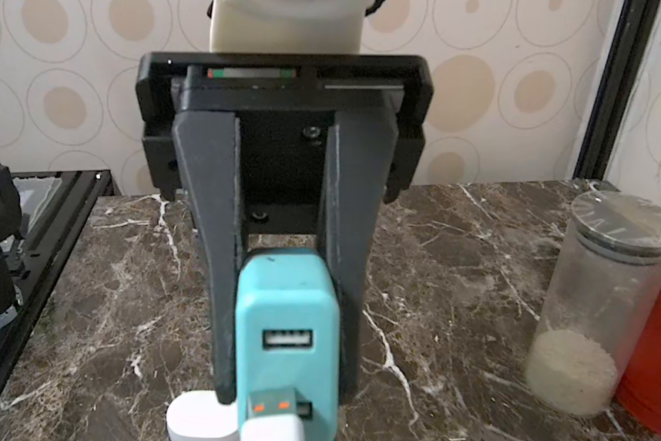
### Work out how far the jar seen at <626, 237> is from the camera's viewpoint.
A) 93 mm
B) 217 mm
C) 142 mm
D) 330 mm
D)

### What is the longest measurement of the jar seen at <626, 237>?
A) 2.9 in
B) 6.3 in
B)

